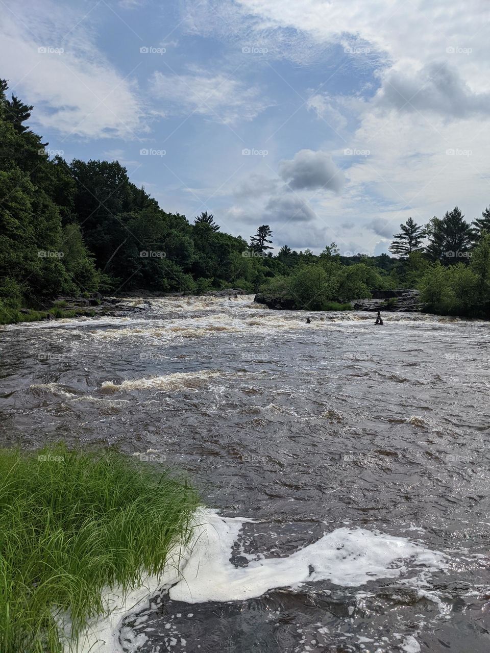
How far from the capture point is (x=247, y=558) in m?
3.59

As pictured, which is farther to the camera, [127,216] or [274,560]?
[127,216]

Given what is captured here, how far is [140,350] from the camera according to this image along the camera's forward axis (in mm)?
14539

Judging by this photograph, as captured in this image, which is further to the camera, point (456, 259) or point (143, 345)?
point (456, 259)

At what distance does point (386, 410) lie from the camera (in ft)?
25.1

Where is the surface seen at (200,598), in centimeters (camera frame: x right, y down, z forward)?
(-34, 211, 303)

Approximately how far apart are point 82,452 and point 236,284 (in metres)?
63.5

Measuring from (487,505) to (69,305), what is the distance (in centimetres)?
2873

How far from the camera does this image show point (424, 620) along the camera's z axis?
282 cm

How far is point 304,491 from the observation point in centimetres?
480

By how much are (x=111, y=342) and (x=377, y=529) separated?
46.6ft

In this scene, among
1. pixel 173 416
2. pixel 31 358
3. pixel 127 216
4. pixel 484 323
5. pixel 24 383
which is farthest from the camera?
pixel 127 216

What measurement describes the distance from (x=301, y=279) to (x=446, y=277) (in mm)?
13045

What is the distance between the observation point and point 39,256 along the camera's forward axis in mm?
27078

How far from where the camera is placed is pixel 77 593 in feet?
8.66

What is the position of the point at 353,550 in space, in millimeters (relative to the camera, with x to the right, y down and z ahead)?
(1029, 2118, 3688)

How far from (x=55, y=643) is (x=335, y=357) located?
11983 millimetres

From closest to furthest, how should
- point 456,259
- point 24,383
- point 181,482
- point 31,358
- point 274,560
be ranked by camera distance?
1. point 274,560
2. point 181,482
3. point 24,383
4. point 31,358
5. point 456,259

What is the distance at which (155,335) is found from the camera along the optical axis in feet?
60.3

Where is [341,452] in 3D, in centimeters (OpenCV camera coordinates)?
(145, 189, 588)

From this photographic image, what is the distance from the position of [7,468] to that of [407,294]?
41.4m

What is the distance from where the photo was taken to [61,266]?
93.4 ft

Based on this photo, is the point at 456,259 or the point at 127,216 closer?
the point at 127,216
